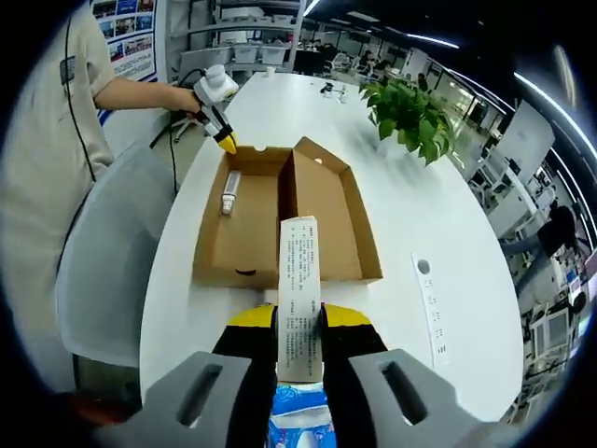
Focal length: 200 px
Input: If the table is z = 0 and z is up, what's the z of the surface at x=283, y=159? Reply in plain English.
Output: Its height is 5.9 centimeters.
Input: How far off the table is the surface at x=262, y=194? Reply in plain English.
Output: Its height is 0.0 centimeters.
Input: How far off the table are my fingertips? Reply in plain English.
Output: The tips are 20.2 centimeters up.
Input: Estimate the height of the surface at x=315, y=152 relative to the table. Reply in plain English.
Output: It's 8.1 centimeters up.
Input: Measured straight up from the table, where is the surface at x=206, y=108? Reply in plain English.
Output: It's 18.7 centimeters up.
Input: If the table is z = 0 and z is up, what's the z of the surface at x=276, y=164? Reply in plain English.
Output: It's 4.3 centimeters up.
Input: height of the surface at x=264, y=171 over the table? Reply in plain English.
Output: It's 1.9 centimeters up.
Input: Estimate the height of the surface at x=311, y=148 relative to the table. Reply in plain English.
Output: Its height is 9.3 centimeters.
